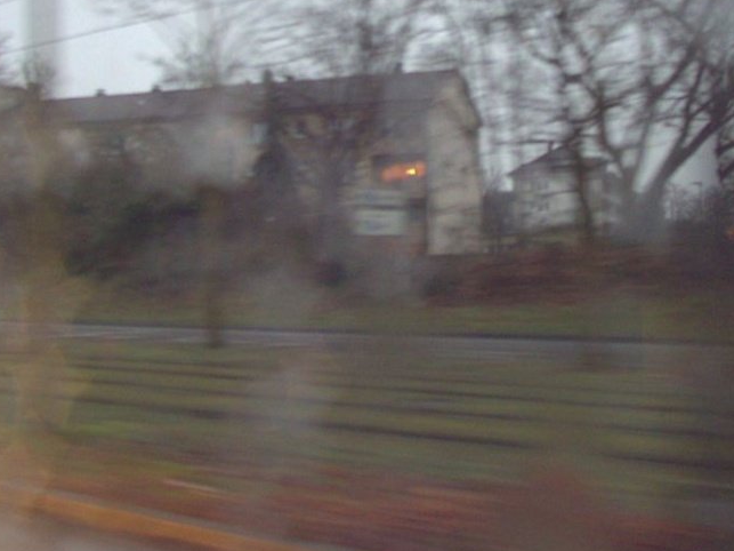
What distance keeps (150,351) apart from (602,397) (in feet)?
38.6

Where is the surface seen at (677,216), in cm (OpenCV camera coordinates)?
(815, -151, 2993)

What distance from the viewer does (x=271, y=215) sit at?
4385 cm

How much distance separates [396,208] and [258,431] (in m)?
22.7

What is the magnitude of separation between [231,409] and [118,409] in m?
1.16

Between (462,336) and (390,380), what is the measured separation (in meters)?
11.6

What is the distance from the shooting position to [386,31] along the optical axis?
103 ft

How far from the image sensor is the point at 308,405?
12.4 m

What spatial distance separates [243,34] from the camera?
66.6ft

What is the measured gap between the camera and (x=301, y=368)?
58.9 ft

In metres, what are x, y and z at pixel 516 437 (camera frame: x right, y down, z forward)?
(1.25, 1.31, 9.54)

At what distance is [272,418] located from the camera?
11.0 metres

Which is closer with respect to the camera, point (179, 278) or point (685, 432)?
point (685, 432)

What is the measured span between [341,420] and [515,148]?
23.5 metres

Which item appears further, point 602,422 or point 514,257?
point 514,257

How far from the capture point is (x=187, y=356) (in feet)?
68.3

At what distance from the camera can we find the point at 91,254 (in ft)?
146

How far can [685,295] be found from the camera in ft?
89.1

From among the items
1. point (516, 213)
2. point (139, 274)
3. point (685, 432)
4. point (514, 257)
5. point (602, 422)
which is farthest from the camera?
point (139, 274)

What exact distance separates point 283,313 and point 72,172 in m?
19.8

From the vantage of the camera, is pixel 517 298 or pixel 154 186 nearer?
pixel 517 298

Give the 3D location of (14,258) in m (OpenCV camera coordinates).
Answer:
(-15.42, -0.72, 49.57)

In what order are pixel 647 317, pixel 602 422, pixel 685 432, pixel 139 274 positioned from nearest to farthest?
pixel 685 432
pixel 602 422
pixel 647 317
pixel 139 274
